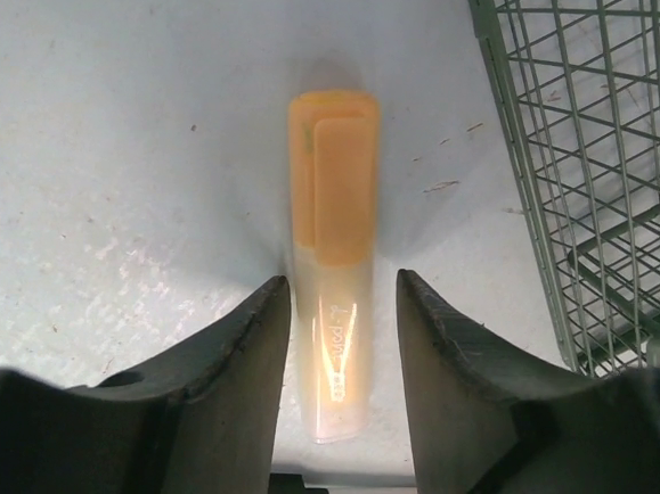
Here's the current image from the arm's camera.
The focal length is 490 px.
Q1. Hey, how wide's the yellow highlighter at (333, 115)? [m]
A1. 0.022 meters.

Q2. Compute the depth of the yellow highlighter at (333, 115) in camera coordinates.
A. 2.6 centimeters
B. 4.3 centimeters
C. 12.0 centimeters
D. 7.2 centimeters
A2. C

